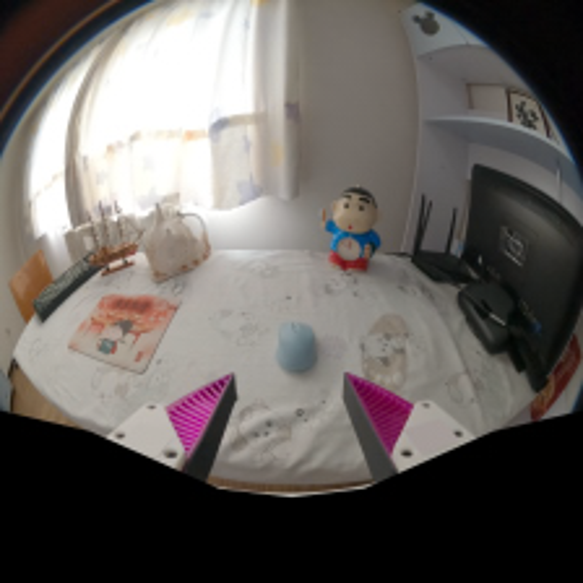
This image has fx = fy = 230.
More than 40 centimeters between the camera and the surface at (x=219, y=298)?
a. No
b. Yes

b.

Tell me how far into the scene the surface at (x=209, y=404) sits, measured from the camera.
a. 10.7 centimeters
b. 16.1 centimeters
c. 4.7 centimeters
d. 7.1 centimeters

a.

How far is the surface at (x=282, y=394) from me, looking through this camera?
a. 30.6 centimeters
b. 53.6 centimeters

a.

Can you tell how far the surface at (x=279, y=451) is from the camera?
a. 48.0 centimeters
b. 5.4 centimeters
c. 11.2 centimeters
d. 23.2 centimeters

d.

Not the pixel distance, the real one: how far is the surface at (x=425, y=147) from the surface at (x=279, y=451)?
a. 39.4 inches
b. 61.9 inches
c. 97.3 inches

a.

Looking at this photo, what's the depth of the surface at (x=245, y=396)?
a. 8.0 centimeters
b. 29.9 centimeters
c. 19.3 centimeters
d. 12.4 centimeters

b.

